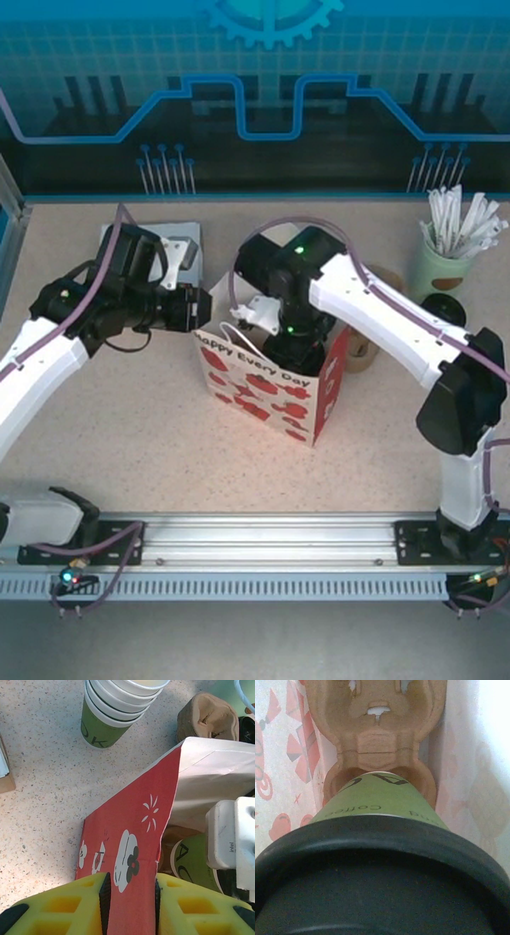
[request] Estimate the distance between the fingertips and the black lid at (378, 855). [centimeters] Tell me briefly.
[reply] About 4.7 cm.
[request] In the end effector's frame, what displacement reaches the takeout coffee at (378, 801)? [centimeters] Tell me briefly.
[reply] It needs 0.2 cm right, 4.2 cm up and 0.1 cm back.
